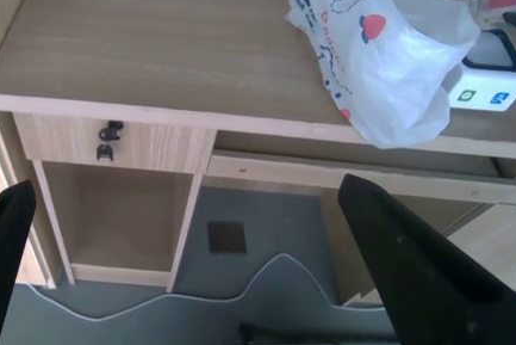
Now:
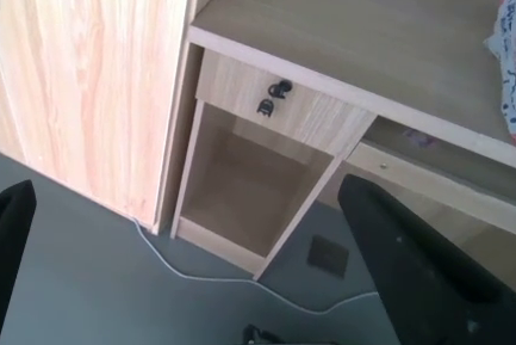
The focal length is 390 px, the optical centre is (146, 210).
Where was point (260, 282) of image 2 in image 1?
[175, 292]
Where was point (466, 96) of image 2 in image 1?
[289, 82]
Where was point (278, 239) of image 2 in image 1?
[174, 252]
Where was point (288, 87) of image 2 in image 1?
[119, 126]
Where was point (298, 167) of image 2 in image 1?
hidden
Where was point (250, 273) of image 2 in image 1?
[163, 287]
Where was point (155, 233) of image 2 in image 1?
[52, 287]
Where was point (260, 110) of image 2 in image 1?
[100, 156]
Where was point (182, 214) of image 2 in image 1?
[72, 261]
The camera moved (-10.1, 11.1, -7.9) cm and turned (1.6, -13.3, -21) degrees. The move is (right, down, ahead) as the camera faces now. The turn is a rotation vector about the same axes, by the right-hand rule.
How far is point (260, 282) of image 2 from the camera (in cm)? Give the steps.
In image 1: (175, 292)
Lens distortion: small
Without the rotation = (175, 292) rotated by (-1.6, 13.3, 21) degrees = (232, 328)
Disparity in y = 328 - 282 = 46 px
Pixels from centre = 328 - 210 = 118 px
Depth = (focal length * move down - pixels from centre * move ahead) / disparity = (390 * 11.1 - 118 * (-7.9)) / 46 = (4329 - (-932.2)) / 46 = 5261.2 / 46 = 114.4 cm
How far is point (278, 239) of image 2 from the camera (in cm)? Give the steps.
In image 1: (174, 252)
Lens distortion: small
Without the rotation = (174, 252) rotated by (-1.6, 13.3, 21) degrees = (246, 289)
Disparity in y = 289 - 239 = 50 px
Pixels from centre = 289 - 210 = 79 px
Depth = (focal length * move down - pixels from centre * move ahead) / disparity = (390 * 11.1 - 79 * (-7.9)) / 50 = (4329 - (-624.1)) / 50 = 4953.1 / 50 = 99.1 cm
